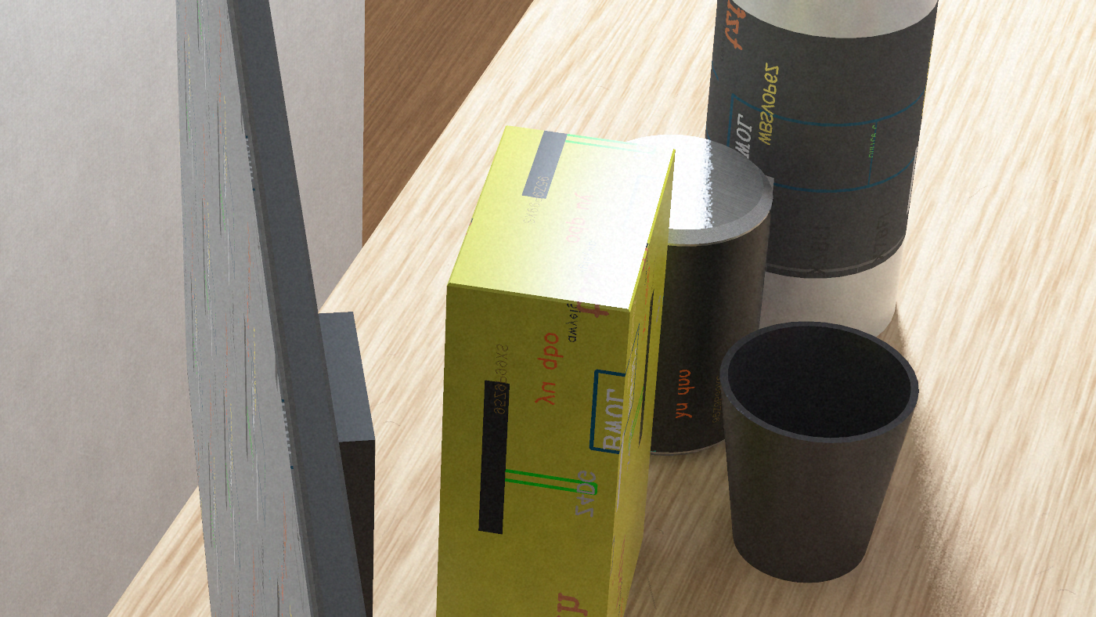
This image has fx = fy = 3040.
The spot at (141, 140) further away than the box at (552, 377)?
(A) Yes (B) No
(A) Yes
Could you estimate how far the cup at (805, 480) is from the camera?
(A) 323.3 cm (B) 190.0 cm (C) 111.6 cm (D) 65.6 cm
(C) 111.6 cm
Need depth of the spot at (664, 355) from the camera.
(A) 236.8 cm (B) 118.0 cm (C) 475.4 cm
(B) 118.0 cm
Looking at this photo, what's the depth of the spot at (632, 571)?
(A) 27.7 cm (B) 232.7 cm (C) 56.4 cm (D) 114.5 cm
(D) 114.5 cm
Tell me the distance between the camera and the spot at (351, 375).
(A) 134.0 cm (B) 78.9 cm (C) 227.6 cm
(B) 78.9 cm
